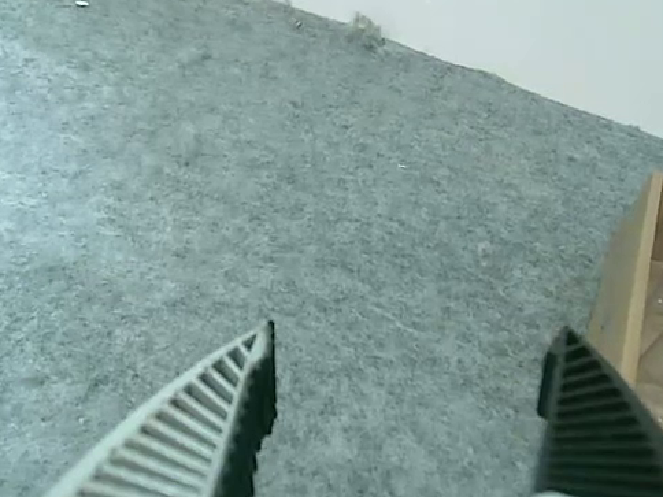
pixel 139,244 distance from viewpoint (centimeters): 31.8
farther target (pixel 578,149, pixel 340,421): pixel 578,149
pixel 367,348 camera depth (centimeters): 30.2
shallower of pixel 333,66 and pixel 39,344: pixel 39,344
